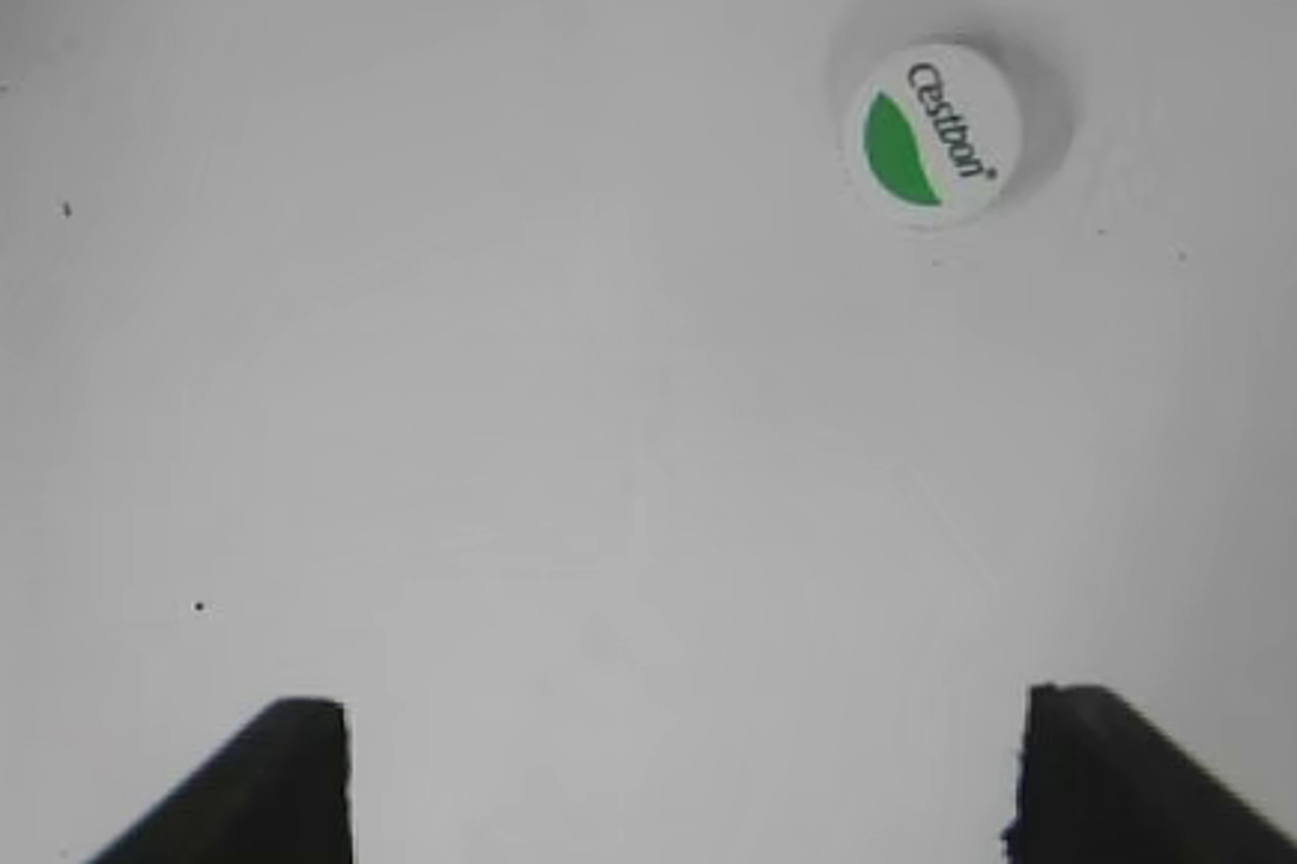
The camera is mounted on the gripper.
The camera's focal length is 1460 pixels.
### I need the width of the cap.
approx. 3.0 centimeters

